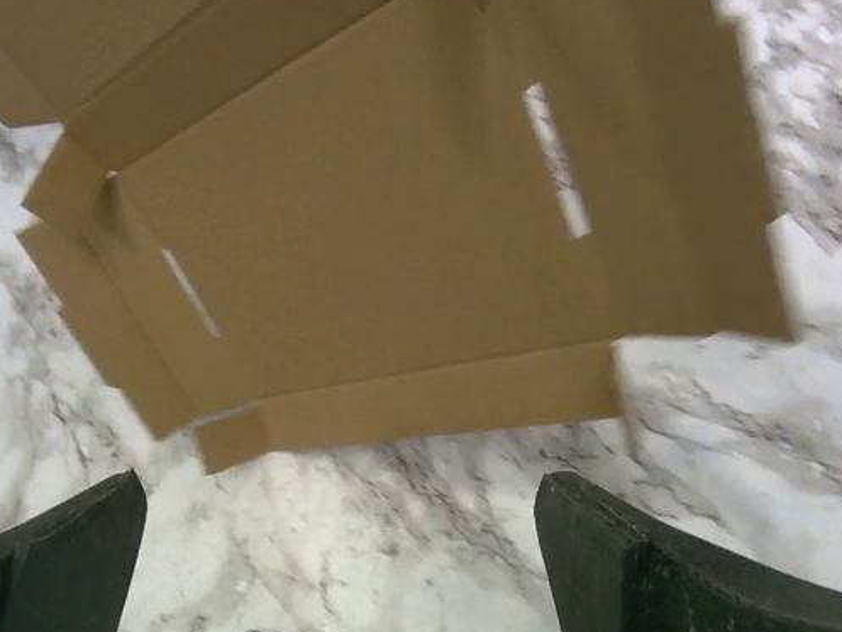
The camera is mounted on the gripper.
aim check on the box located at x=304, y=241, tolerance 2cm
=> nope
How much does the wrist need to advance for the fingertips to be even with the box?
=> The remaining forward travel before the fingers are even with the box is 14.5cm.
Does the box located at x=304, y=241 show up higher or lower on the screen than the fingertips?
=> In the frame, the box located at x=304, y=241 appears higher than the fingertips.
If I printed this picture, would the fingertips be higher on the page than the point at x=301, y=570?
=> Yep.
